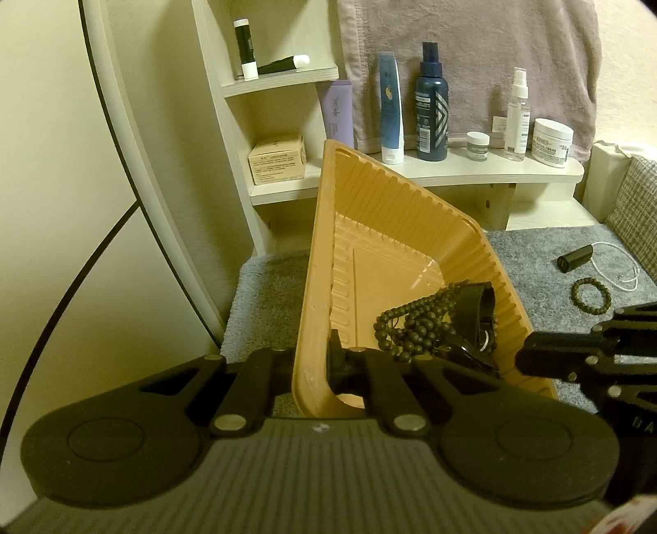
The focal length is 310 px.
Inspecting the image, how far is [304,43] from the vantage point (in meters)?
0.305

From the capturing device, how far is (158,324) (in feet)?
1.326

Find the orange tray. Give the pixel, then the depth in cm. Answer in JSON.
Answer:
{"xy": [318, 255], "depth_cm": 15.0}

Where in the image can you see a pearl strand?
(612, 245)

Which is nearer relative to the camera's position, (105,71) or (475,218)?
(105,71)

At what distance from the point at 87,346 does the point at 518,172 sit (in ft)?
1.812

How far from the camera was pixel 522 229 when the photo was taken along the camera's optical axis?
0.369 meters

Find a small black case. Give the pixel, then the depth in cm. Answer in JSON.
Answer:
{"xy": [575, 258], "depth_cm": 29.6}

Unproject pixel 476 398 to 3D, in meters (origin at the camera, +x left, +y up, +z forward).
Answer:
(-0.038, -0.034, 0.063)

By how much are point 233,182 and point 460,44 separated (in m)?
0.371

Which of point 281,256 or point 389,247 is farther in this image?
point 281,256

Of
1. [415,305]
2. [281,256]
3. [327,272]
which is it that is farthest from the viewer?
[281,256]

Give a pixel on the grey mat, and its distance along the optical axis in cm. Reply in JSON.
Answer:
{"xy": [534, 263], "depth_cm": 32.4}

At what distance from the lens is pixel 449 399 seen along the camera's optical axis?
64 millimetres

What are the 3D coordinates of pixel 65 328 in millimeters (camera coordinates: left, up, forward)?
(262, -70, 228)

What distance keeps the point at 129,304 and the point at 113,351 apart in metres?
0.069

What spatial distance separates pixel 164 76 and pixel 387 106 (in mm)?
294

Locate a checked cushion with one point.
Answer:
[636,197]

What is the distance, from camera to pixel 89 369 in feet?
0.825

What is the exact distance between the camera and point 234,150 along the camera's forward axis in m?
0.306

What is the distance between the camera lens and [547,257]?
0.327 meters

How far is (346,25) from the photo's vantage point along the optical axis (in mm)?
278

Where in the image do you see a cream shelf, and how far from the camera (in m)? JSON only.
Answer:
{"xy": [451, 168], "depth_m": 0.336}
